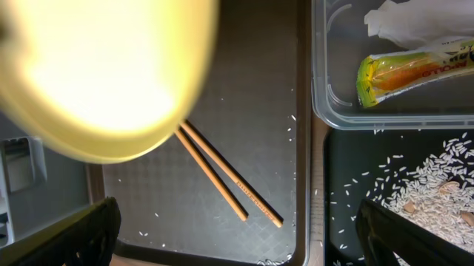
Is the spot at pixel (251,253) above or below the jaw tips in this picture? Below
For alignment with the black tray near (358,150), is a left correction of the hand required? Nope
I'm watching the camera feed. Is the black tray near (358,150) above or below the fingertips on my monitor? Above
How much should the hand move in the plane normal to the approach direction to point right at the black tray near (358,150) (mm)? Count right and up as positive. (130, -52)
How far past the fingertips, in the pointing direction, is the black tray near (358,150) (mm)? 152
